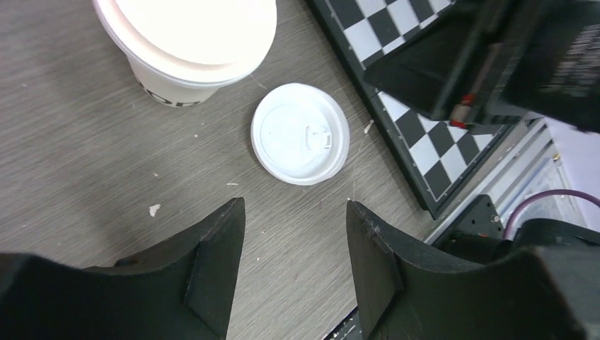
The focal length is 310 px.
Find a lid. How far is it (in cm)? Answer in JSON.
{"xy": [301, 131], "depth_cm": 28.5}
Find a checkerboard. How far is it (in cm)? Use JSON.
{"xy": [369, 26], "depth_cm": 32.2}
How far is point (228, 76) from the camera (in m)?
0.159
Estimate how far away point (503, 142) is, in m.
0.453
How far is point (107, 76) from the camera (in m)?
0.230
